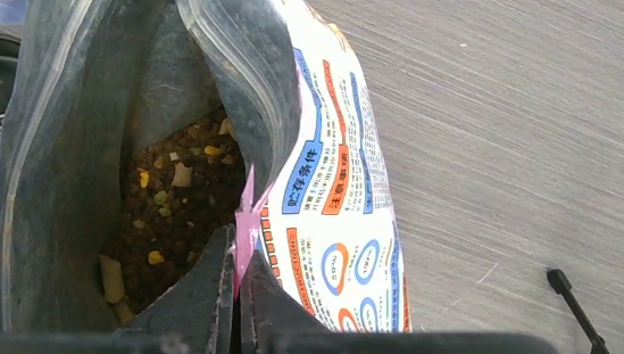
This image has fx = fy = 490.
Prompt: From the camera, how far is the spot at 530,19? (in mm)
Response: The camera is 519 millimeters from the spot at 530,19.

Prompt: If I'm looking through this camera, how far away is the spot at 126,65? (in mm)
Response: Somewhere near 145 millimeters.

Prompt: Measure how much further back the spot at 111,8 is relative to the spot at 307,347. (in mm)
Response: Approximately 94 millimeters.

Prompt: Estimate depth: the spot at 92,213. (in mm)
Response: Somewhere near 152 millimeters.

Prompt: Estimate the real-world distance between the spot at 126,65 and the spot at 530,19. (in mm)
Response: Straight line: 476 millimeters.

